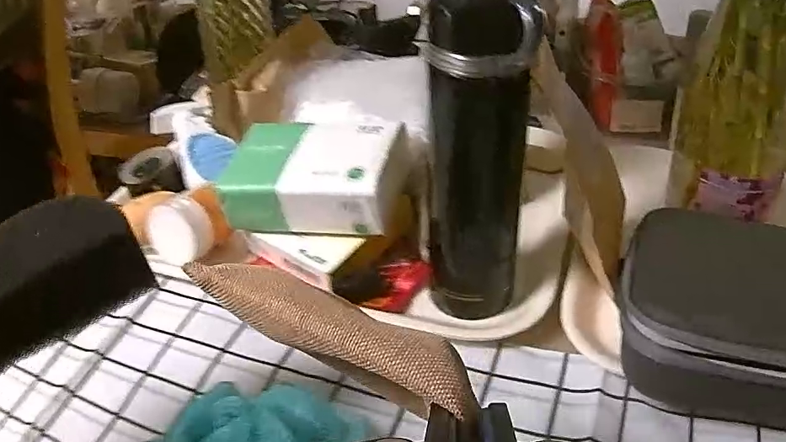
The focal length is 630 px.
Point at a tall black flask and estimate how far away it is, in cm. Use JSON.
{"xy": [483, 9], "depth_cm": 31.9}
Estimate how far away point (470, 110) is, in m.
0.358
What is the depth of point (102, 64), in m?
0.925
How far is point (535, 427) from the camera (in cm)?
38.7
